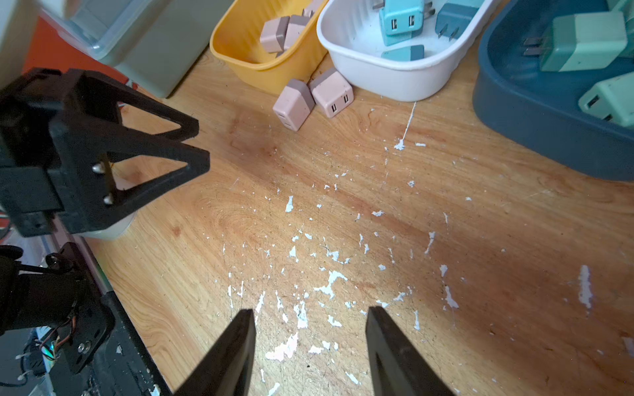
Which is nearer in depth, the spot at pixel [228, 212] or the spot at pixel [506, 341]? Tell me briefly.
The nearer one is the spot at pixel [506, 341].
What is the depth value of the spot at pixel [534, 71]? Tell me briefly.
I'd say 22.2 cm.
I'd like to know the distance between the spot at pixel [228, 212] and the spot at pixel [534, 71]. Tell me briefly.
They're about 36.8 cm apart.
